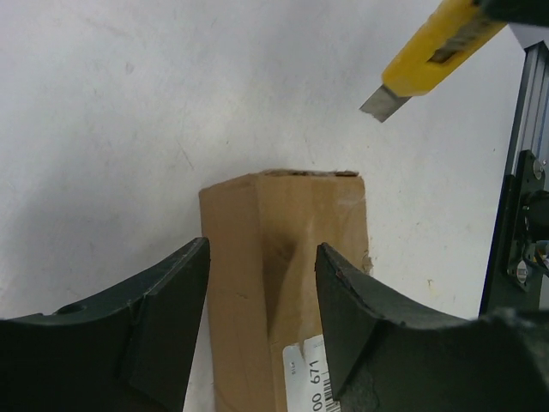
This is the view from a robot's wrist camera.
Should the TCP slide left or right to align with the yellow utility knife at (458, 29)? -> Right
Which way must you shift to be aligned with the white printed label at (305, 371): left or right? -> Right
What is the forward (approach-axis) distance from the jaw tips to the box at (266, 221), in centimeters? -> 1.0 centimeters
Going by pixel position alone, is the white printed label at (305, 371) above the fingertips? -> No
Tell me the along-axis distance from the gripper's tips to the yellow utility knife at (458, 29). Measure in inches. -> 0.7 inches
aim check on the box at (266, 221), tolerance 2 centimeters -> Yes
